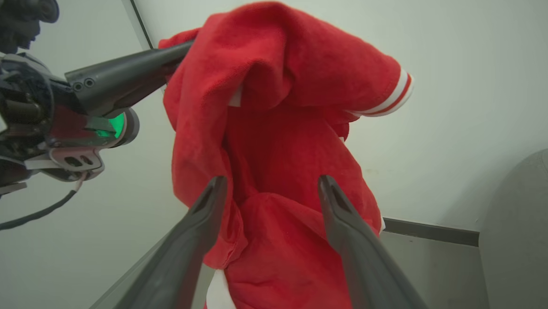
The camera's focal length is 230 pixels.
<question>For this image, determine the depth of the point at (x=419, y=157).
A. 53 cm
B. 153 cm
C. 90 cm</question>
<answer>A</answer>
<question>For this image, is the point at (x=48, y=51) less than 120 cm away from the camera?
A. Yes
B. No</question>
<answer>A</answer>
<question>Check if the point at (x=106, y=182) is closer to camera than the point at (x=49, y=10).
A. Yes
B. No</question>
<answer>B</answer>
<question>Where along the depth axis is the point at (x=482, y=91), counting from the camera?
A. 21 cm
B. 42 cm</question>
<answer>B</answer>
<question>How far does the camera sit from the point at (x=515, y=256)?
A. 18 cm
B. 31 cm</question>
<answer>B</answer>
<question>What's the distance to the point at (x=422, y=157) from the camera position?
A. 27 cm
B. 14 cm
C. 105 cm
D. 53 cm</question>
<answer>D</answer>
